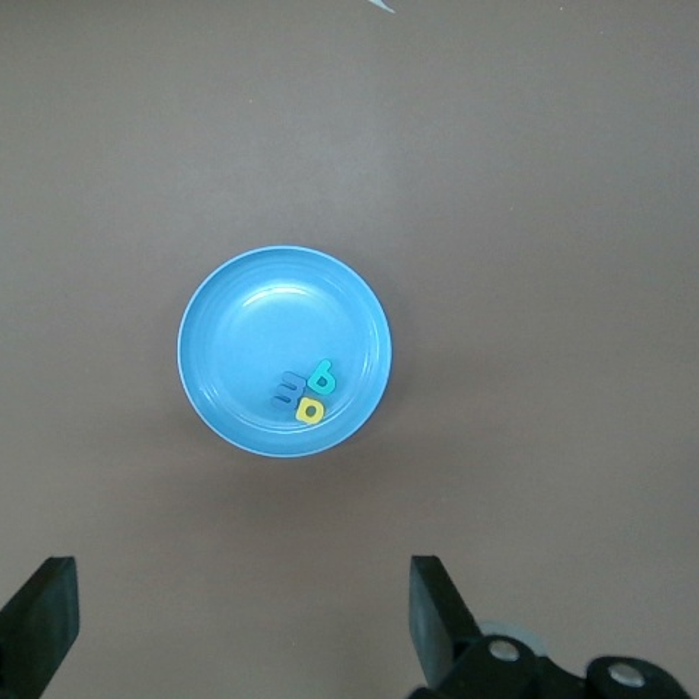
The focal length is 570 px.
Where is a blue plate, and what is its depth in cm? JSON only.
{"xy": [284, 350], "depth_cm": 54.0}
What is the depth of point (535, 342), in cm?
53.7
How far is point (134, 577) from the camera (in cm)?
58.4
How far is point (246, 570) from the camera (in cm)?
57.8
